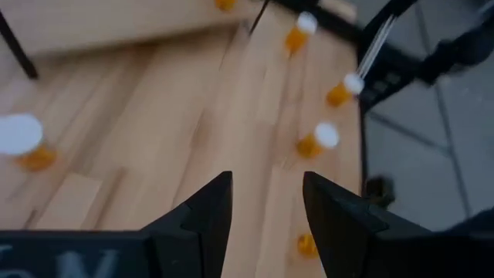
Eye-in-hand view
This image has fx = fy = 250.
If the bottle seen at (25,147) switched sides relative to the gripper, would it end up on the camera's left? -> no
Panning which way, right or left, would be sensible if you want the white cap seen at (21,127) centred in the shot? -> left
